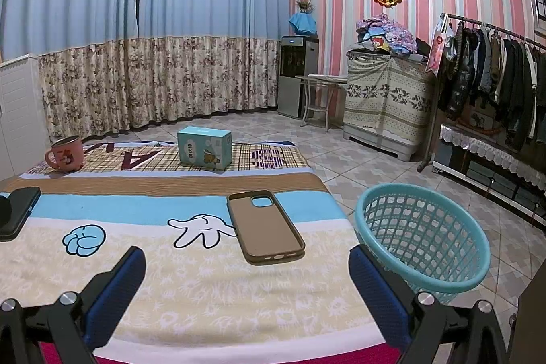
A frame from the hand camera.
<question>Let me know whether the blue box exceeds 200 millimeters in width. (yes/no)</question>
<answer>No.</answer>
<question>What's the end-to-end length of the blue box?</question>
<answer>114 millimeters.</answer>
<question>Camera-to-blue basket range?</question>
<answer>392 millimeters.</answer>
<question>Distance from camera: which is greater, the brown phone case or the blanket located at <219, 339>?</question>
<answer>The brown phone case.</answer>
<question>Estimate how far the blanket located at <219, 339> lies from the brown phone case located at <268, 237> in the physical scene.</question>
<answer>151 millimeters.</answer>
